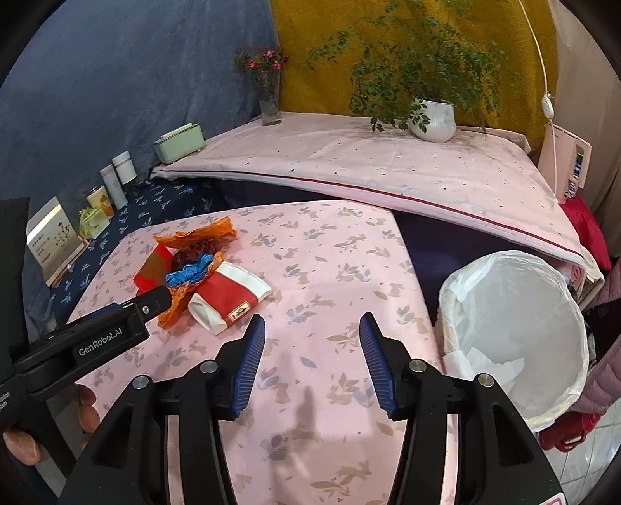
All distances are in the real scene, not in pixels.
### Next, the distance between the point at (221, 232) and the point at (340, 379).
27.1 centimeters

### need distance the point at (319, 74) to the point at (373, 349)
119.4 centimeters

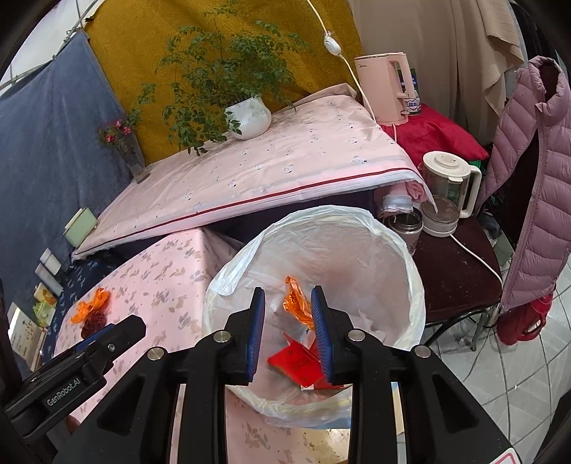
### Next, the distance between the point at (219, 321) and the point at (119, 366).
21.9 centimeters

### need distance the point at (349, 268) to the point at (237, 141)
63.3 centimeters

